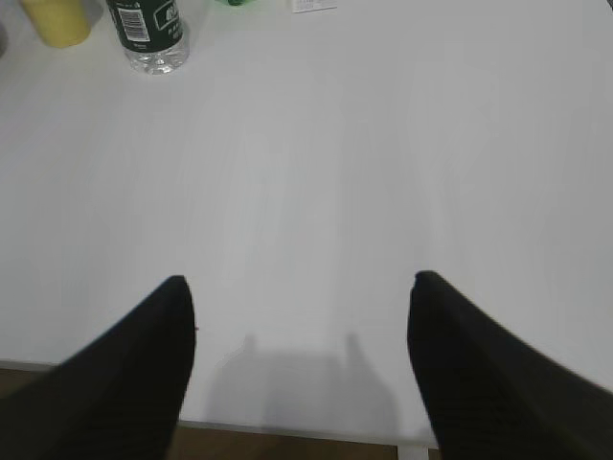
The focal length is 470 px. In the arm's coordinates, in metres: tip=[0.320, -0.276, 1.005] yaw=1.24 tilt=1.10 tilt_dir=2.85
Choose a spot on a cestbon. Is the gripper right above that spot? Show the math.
Cestbon: pixel (151, 33)
Where the gripper would land: (323, 453)
Offset right in the picture ≈ -0.122 m
Offset up in the picture ≈ 0.293 m
Picture right, in the arm's axes = (cos(yaw), sin(yaw)) = (cos(1.24), sin(1.24)) = (0.325, 0.946)
Picture up, in the arm's axes = (-sin(yaw), cos(yaw)) = (-0.946, 0.325)
Move = offset right × picture right + offset up × picture up = -0.122 × (0.325, 0.946) + 0.293 × (-0.946, 0.325) = (-0.317, -0.020) m
New position = tip + move = (0.320, -0.276) + (-0.317, -0.020) = (0.003, -0.296) m
Distance to move = √((-0.317)² + (-0.020)²) = 0.318 m
Lined up (within 0.02 m)? 0.318 ≥ 0.02, so no
